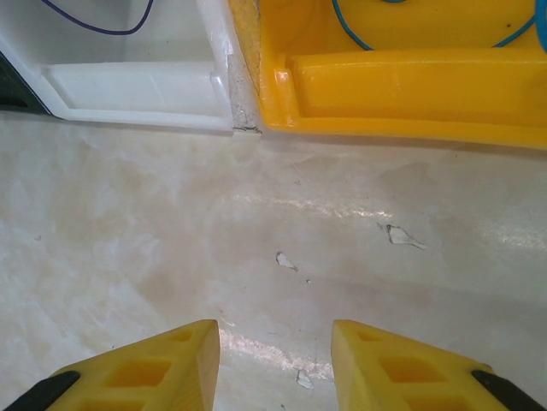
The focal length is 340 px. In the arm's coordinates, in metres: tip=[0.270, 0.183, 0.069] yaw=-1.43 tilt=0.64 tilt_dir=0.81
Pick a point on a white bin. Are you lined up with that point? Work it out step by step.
White bin: pixel (128, 86)
Going straight down, the gripper lands at: (331, 293)
Error right in the image: about -0.074 m
Error up in the image: about 0.089 m
Image right, in the arm's axes = (cos(yaw), sin(yaw)) = (cos(-1.43), sin(-1.43)) = (0.140, -0.990)
Image up, in the arm's axes = (-sin(yaw), cos(yaw)) = (0.990, 0.140)
Move = error right * image right + error up * image up = -0.074 * (0.140, -0.990) + 0.089 * (0.990, 0.140) = (0.078, 0.086) m
Goal = tip + move = (0.270, 0.183) + (0.078, 0.086) = (0.348, 0.269) m
Length of the move = sqrt(0.078^2 + 0.086^2) = 0.116 m
Lined up (within 0.02 m)? 0.116 >= 0.02, so no
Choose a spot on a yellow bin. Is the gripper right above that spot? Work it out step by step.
Yellow bin: pixel (402, 81)
Going straight down, the gripper lands at: (331, 293)
Error right in the image: about 0.032 m
Error up in the image: about 0.072 m
Image right, in the arm's axes = (cos(yaw), sin(yaw)) = (cos(-1.43), sin(-1.43)) = (0.140, -0.990)
Image up, in the arm's axes = (-sin(yaw), cos(yaw)) = (0.990, 0.140)
Move = error right * image right + error up * image up = 0.032 * (0.140, -0.990) + 0.072 * (0.990, 0.140) = (0.076, -0.022) m
Goal = tip + move = (0.270, 0.183) + (0.076, -0.022) = (0.346, 0.161) m
Length of the move = sqrt(0.076^2 + (-0.022)^2) = 0.079 m
Lined up (within 0.02 m)? 0.079 >= 0.02, so no
